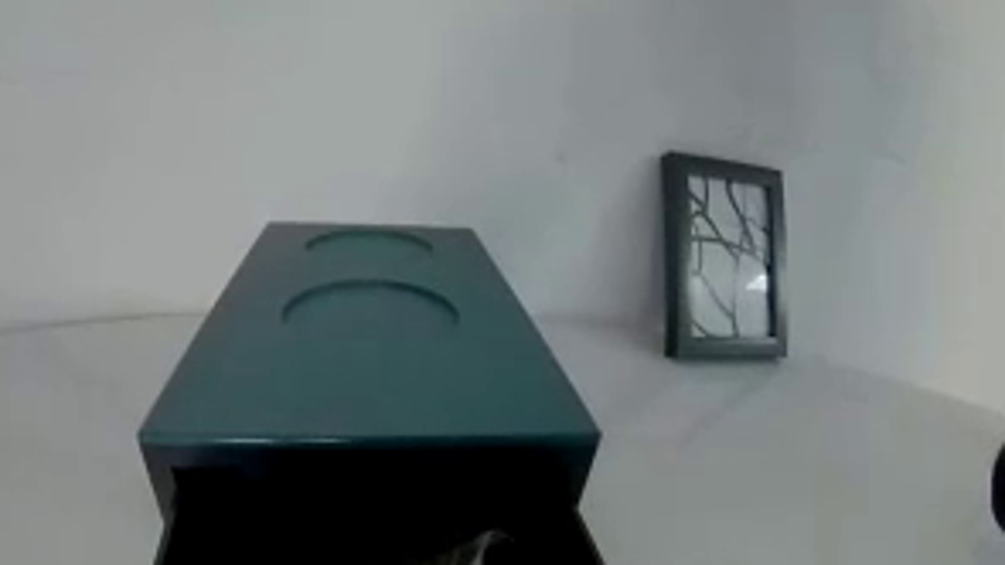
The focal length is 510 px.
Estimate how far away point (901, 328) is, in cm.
46.2
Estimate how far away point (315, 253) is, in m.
0.30
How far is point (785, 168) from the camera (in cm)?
37.0
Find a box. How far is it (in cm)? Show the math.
Location: (366, 365)
Opposite edges: (140, 428), (557, 362)
Size in the image = √((557 - 140)² + (428 - 362)²) = 422 px
Actual size ≈ 15.4 cm
Depth = focal length × actual size / size in the image = 510 × 15.4 / 422 = 18.6 cm
